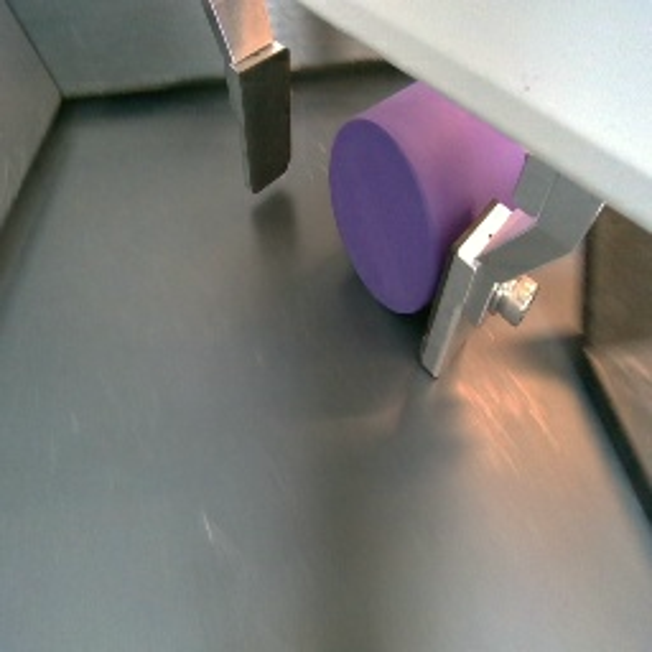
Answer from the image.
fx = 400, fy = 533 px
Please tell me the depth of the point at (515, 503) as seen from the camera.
~10.9 cm
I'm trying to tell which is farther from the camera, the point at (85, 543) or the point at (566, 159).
the point at (85, 543)
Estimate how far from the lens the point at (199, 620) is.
~9.7 cm
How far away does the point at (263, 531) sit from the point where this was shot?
~10.7 cm
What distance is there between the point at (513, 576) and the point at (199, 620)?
~7.9 cm
